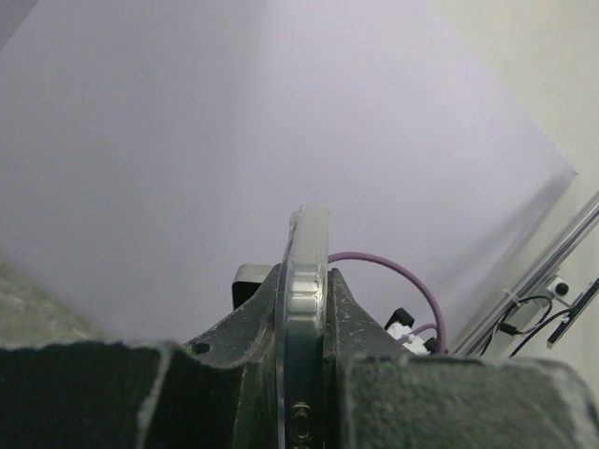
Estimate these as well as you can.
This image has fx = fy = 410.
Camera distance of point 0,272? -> 71.7 cm
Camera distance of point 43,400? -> 3.3 cm
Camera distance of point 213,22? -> 72.7 cm
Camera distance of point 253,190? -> 77.5 cm
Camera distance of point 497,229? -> 82.5 cm
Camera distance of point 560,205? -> 83.8 cm
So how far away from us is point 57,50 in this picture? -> 73.2 cm
